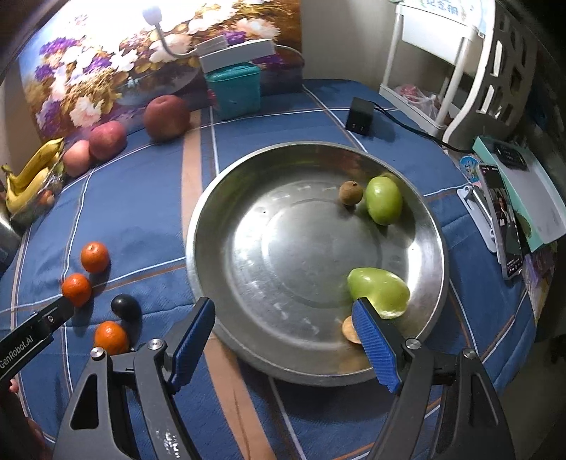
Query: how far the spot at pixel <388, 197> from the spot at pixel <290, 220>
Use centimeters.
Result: 10.0 cm or so.
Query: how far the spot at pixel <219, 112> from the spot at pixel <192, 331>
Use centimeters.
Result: 34.2 cm or so.
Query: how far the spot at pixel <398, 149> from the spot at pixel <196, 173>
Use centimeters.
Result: 29.9 cm or so.
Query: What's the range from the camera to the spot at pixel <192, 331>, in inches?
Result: It's 3.2 in away.
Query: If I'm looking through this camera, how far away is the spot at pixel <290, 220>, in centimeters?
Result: That's 21.6 cm.
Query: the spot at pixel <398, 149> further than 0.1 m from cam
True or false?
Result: true
